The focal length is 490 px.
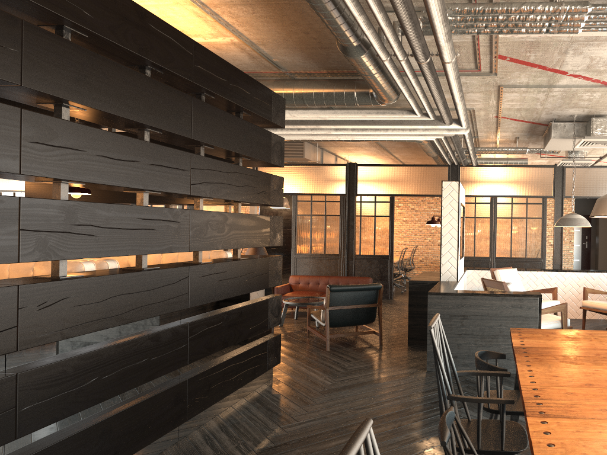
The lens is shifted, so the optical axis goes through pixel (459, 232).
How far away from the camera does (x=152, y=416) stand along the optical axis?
9.92 ft

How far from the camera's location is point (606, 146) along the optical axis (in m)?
7.03

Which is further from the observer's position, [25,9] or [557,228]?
[557,228]

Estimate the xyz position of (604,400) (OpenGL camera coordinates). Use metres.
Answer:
(0.59, -0.68, -1.99)

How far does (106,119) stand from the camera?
2.81 m

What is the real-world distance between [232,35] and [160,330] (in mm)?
2535

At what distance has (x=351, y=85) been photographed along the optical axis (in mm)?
4989

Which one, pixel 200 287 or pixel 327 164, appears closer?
pixel 200 287

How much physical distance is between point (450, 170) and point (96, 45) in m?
6.88

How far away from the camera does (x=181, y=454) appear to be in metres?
3.17

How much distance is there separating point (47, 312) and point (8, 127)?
84cm

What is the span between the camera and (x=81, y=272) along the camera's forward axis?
2755mm

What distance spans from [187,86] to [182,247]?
3.76ft

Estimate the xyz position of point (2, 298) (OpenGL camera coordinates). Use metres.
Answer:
(-1.93, -0.28, -2.08)

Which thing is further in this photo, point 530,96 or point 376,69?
point 530,96

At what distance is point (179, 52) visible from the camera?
3215 millimetres

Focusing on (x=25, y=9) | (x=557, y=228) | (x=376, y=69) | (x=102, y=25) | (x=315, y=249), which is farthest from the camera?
(x=315, y=249)

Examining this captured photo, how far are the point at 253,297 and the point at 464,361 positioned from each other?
216 cm

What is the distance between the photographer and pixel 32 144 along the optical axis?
220 centimetres

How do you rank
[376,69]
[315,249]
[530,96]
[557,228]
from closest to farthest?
[376,69] < [530,96] < [557,228] < [315,249]

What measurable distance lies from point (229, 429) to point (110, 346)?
1.23 meters

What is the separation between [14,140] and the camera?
6.96 ft

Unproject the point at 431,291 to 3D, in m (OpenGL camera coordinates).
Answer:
(-0.30, -0.62, -5.23)
